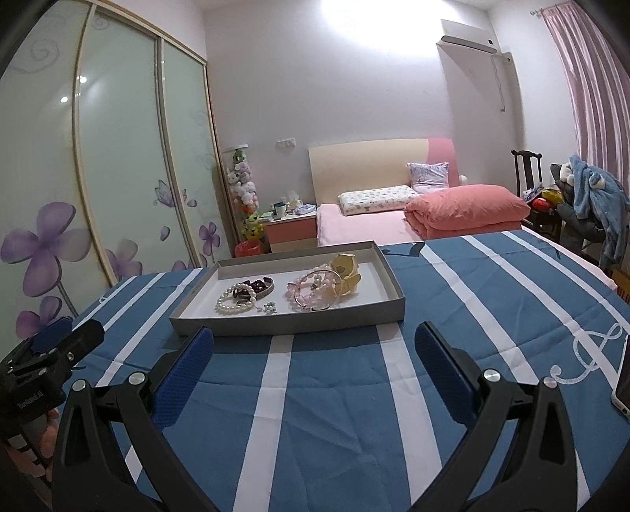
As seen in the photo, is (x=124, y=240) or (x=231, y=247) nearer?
(x=124, y=240)

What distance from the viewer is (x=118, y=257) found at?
0.914 metres

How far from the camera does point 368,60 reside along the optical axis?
178.1 cm

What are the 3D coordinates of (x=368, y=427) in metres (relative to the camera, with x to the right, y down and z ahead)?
(0.046, 0.145, 0.165)

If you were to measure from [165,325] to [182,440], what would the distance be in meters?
0.233

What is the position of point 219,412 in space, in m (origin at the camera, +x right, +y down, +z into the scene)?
(-0.096, 0.157, 0.192)

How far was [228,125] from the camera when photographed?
6.787 feet

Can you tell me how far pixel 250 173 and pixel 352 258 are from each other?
1990 millimetres

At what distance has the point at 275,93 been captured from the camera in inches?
76.87

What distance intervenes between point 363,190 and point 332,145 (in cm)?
52.8

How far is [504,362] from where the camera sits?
17.9 cm

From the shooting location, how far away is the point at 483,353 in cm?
20.0

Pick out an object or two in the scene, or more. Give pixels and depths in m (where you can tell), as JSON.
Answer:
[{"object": "metal bangle", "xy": [311, 293]}, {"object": "cloth-covered table", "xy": [354, 414], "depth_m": 0.180}, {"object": "shallow grey tray", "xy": [284, 323], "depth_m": 0.288}, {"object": "dark bead bangle", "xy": [256, 287]}, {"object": "white pearl bracelet", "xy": [232, 305]}]

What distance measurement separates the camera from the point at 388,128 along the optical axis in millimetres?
2049

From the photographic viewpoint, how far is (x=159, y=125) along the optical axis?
124.6cm

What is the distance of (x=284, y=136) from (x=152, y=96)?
4.285 ft

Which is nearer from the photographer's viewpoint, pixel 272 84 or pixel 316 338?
pixel 316 338
